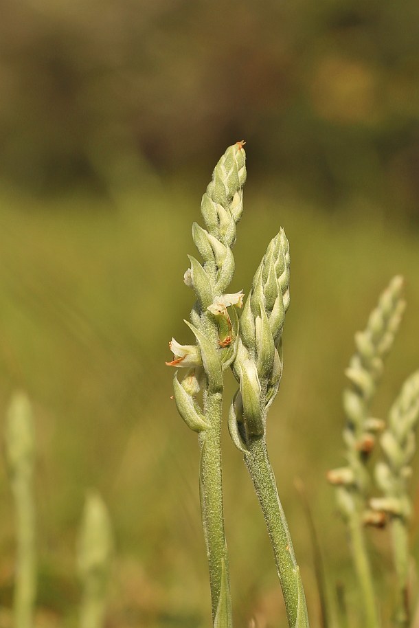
**Question:** how long the spiral arrangement of buds at (365,395) is?
**Answer:** 4.9 cm

**Question:** Tell me the width of the green stem at (213,503) in the real world.
**Answer:** 0.3 cm

**Question:** How much does the green bud at (251,398) measure along its longest side?
**Answer:** 1.0 cm

